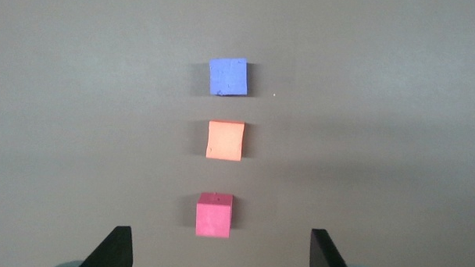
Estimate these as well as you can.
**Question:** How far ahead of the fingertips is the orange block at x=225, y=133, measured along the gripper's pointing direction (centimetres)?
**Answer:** Approx. 35.5cm.

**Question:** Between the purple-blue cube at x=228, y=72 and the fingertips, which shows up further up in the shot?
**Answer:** In the shot, the purple-blue cube at x=228, y=72 appears further up.

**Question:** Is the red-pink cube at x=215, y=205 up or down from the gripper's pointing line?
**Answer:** Move the gripper down.

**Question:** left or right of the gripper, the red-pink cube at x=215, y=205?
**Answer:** I'd say left.

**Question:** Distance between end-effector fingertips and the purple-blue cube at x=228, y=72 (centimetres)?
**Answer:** Roughly 36.9cm.

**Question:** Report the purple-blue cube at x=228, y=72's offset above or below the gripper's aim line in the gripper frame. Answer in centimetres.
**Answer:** You'd move 12.8cm up.

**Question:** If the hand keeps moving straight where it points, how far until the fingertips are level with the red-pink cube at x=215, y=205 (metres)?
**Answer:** Around 0.358m to go.

